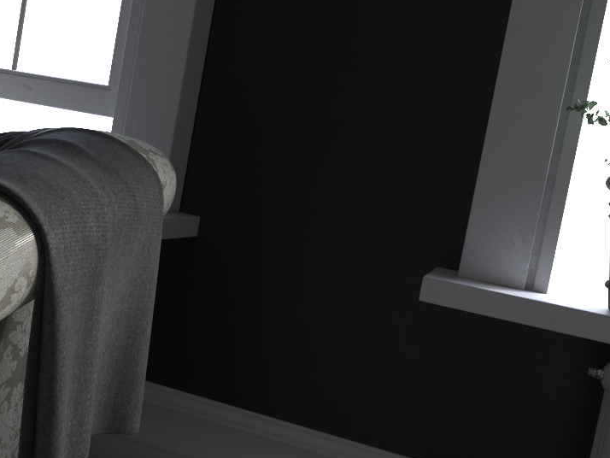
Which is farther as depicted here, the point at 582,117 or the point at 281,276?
the point at 281,276

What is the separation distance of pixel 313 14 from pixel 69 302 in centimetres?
149

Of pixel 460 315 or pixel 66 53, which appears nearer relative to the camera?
pixel 460 315

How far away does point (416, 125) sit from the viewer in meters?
2.28

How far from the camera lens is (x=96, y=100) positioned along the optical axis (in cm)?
252

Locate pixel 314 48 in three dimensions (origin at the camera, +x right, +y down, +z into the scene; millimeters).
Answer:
(31, -565, 2359)

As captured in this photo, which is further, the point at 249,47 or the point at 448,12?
the point at 249,47

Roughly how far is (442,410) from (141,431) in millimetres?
1005

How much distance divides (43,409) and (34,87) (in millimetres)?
1724

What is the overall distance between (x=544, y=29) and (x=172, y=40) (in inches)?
43.3

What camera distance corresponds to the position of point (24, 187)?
3.76ft

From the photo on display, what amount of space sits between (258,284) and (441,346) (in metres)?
0.60

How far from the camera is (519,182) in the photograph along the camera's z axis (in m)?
2.07

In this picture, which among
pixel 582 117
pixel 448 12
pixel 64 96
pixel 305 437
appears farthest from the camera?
pixel 64 96

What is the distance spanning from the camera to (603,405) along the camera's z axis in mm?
1975

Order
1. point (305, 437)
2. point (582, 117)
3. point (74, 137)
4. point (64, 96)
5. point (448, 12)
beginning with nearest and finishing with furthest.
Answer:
point (74, 137)
point (582, 117)
point (448, 12)
point (305, 437)
point (64, 96)

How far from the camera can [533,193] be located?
6.75 feet

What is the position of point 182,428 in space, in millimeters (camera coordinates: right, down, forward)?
(-406, 659, 2504)

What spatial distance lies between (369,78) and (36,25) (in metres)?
1.20

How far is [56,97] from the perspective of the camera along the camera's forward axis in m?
2.56

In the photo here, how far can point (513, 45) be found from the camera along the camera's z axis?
6.75ft

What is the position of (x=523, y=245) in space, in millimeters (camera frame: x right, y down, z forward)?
(590, 45, 2069)

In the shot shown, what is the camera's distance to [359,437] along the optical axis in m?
2.36
